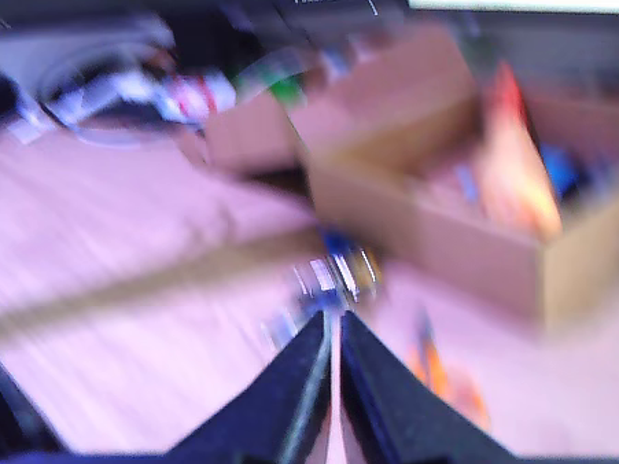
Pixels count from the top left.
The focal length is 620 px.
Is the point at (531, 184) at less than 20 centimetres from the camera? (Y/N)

N

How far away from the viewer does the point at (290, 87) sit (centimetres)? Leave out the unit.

81.3

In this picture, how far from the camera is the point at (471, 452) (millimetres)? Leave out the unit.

80

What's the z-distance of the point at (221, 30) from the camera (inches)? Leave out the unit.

36.9

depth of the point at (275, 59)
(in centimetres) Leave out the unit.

100.0

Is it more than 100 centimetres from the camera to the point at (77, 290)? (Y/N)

N

